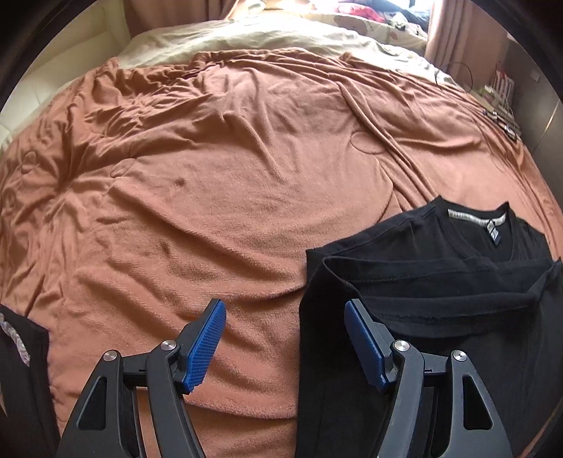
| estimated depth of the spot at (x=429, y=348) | 0.135 metres. |
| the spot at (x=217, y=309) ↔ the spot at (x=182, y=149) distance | 0.270 metres. |
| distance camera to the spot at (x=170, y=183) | 0.241 metres. |
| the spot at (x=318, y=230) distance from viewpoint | 0.202 metres. |
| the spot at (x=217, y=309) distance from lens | 0.108 metres. |
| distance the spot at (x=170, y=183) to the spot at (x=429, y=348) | 0.328 metres. |
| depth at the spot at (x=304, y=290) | 0.171 metres. |
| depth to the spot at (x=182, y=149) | 0.276 metres. |
